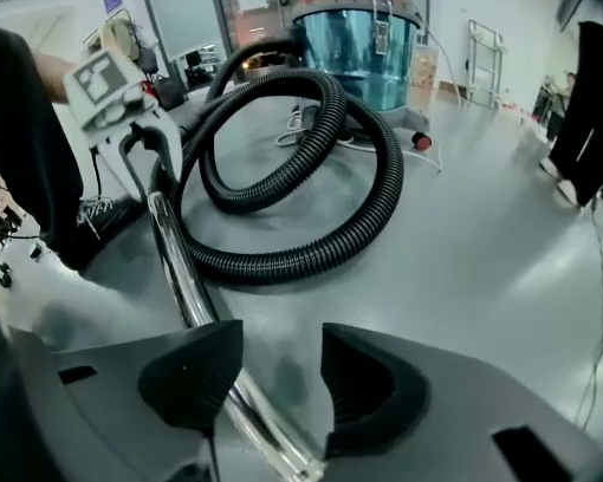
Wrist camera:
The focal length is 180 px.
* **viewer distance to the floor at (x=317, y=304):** 214 millimeters
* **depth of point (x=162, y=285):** 229 millimeters
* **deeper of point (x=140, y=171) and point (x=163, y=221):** Point (x=140, y=171)
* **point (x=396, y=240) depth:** 266 millimeters
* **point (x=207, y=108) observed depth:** 310 millimeters
